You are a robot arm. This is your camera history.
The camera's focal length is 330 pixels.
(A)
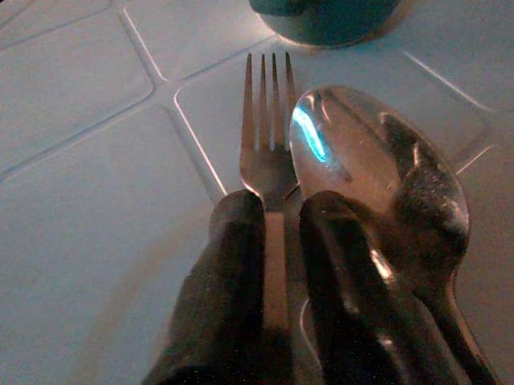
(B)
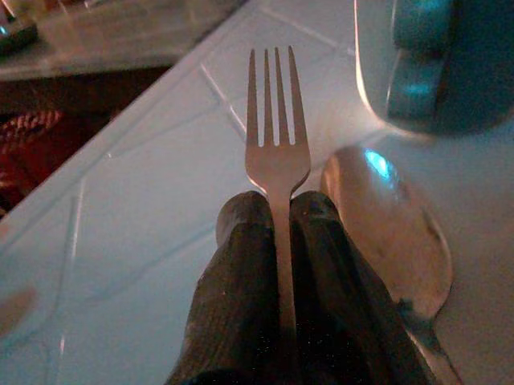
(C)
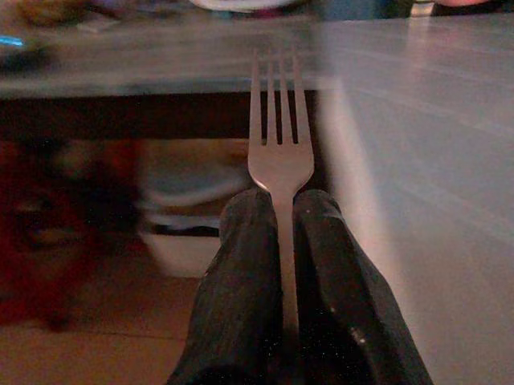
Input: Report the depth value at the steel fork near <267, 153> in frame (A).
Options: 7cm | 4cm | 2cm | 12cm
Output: 12cm
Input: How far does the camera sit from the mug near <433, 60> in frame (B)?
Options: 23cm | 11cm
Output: 11cm
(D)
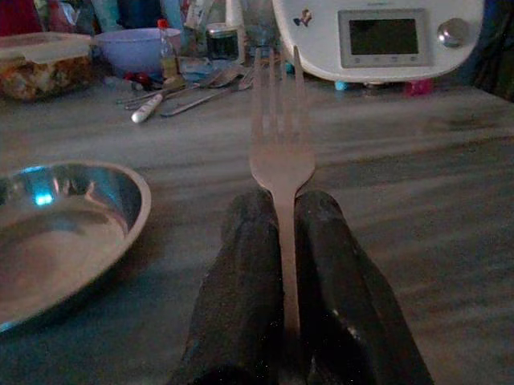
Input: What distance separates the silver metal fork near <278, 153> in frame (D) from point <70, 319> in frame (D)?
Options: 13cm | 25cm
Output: 13cm
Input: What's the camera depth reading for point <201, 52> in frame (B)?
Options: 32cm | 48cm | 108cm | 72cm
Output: 32cm
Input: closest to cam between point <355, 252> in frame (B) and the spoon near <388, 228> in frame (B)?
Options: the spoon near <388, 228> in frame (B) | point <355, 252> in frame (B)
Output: point <355, 252> in frame (B)
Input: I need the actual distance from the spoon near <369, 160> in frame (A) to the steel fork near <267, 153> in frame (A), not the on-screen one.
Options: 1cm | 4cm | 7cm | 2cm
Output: 4cm
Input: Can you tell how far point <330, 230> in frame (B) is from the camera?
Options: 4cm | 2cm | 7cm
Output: 7cm
